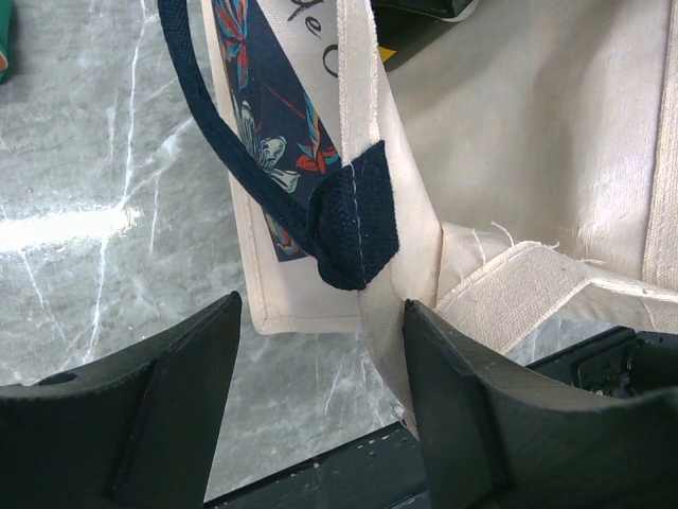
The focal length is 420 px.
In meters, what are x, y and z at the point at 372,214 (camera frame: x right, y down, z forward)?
(0.009, -0.012, 0.113)

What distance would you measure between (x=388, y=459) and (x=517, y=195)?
0.833 ft

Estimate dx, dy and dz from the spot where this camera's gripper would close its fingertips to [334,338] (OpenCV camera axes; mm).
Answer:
(3, 51, 201)

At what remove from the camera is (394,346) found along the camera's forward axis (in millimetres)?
134

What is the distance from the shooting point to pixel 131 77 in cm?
29.8

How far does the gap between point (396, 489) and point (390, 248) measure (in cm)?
32.4

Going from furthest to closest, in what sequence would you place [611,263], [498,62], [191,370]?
[498,62]
[611,263]
[191,370]

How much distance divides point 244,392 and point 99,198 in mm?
176

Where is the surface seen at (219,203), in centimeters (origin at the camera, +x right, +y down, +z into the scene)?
(-9.1, -4.2, 31.8)

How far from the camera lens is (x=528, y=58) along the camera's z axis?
0.782ft

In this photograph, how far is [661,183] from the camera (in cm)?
16.8

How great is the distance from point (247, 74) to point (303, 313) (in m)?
0.181

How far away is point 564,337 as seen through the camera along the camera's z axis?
45.5cm

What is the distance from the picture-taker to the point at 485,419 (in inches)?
2.67

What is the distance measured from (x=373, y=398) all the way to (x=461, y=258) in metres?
0.246

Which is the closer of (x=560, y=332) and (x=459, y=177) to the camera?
(x=459, y=177)

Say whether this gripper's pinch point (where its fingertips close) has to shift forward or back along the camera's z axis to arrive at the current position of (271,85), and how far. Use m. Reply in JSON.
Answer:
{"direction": "forward", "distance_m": 0.045}

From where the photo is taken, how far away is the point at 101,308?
0.933 feet

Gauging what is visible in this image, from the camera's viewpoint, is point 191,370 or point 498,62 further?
point 498,62

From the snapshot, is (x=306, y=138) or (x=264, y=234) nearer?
(x=306, y=138)

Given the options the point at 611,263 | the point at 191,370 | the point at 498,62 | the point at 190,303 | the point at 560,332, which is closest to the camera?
the point at 191,370

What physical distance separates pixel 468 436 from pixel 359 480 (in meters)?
0.316

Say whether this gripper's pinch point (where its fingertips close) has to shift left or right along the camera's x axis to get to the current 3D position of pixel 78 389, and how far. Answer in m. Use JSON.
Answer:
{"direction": "left", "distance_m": 0.035}

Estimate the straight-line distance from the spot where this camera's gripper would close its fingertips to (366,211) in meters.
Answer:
0.050

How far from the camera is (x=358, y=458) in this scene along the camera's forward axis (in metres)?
0.352

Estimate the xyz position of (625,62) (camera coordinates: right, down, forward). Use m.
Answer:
(0.128, -0.087, 0.182)

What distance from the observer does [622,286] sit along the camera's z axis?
138 mm
